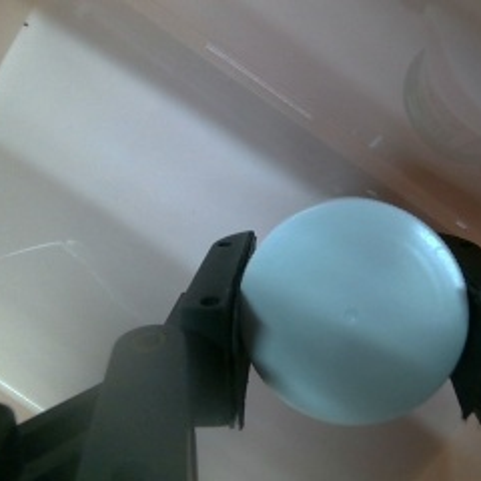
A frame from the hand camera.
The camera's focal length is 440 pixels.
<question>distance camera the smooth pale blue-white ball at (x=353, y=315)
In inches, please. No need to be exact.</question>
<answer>Roughly 3 in</answer>
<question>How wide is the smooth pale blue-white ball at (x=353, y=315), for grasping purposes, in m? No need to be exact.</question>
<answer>Roughly 0.04 m</answer>
